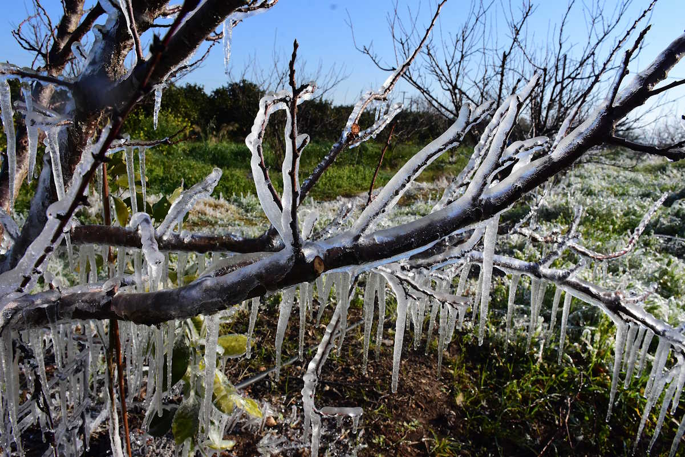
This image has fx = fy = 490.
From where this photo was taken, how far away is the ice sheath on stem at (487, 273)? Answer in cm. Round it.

around 77 cm

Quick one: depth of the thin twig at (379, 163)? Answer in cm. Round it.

around 71 cm

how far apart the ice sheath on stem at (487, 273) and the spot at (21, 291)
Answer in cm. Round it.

around 66 cm

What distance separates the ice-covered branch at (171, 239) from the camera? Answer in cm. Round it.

around 80 cm

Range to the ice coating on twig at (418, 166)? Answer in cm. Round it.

around 63 cm

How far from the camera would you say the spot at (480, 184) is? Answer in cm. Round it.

around 61 cm

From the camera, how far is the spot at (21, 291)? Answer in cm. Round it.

around 65 cm

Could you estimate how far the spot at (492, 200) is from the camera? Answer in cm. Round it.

around 62 cm

